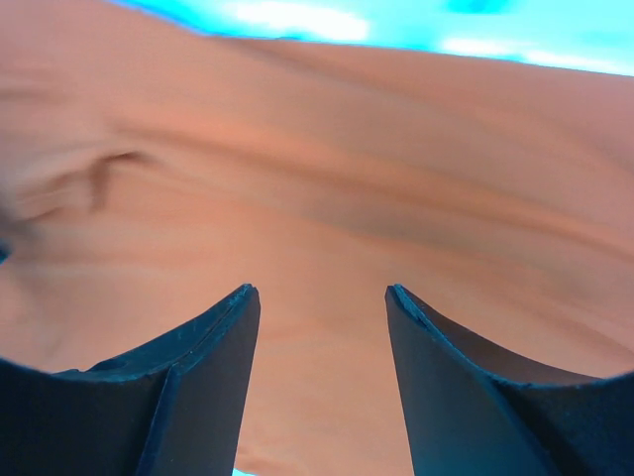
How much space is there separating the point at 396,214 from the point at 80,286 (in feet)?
0.881

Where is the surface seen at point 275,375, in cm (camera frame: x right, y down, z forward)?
(-3.4, 9.0, 26.8)

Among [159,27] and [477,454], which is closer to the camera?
[477,454]

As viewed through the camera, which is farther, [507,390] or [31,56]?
[31,56]

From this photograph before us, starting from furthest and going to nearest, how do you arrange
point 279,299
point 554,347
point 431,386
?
point 279,299, point 554,347, point 431,386

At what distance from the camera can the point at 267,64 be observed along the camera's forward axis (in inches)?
7.63

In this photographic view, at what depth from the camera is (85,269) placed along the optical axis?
0.304 metres

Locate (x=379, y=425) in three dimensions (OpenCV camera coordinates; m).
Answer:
(0.035, 0.117, 0.250)

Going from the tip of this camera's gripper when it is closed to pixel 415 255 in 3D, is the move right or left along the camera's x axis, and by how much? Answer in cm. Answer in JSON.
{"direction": "right", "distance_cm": 4.8}

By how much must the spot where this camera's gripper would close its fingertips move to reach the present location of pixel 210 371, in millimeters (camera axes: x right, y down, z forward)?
(-24, 11, -62)

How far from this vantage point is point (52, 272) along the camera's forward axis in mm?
323

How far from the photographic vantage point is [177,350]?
82mm

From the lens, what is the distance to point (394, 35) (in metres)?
0.169

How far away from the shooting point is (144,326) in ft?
0.993

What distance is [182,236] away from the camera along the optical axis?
0.255m

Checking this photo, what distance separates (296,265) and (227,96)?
10.0cm

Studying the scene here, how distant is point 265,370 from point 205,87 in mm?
184

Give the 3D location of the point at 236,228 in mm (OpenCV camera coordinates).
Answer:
(-54, -9, 237)

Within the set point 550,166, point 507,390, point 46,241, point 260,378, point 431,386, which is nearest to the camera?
point 507,390

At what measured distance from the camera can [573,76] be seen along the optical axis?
151 millimetres

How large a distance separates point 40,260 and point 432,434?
1.161 ft

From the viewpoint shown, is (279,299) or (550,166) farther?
(279,299)

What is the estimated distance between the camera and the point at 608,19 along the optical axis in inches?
5.56

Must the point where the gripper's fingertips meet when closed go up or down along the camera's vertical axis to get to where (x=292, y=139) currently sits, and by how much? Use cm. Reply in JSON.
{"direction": "up", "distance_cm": 7.2}

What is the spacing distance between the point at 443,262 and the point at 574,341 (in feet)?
0.237

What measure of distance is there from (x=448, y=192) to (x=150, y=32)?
18.2cm

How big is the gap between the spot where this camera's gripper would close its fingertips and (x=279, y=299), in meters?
0.099
